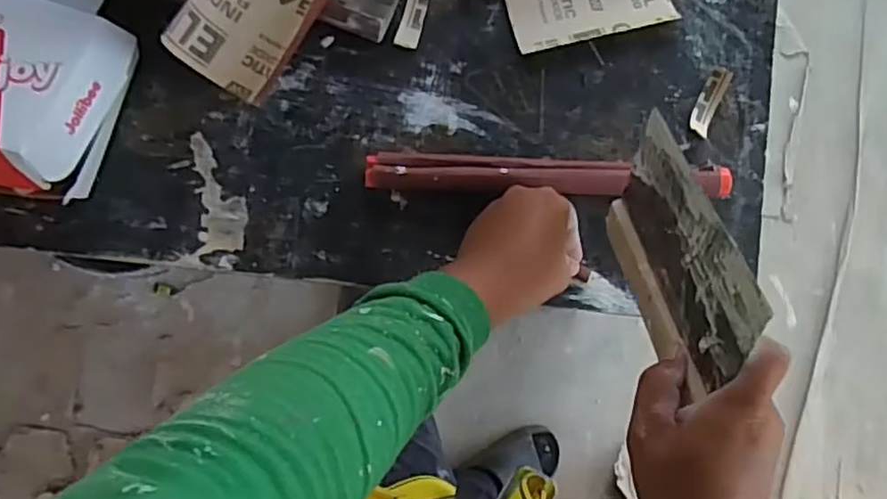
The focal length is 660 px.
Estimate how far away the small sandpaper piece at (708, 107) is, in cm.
61.9
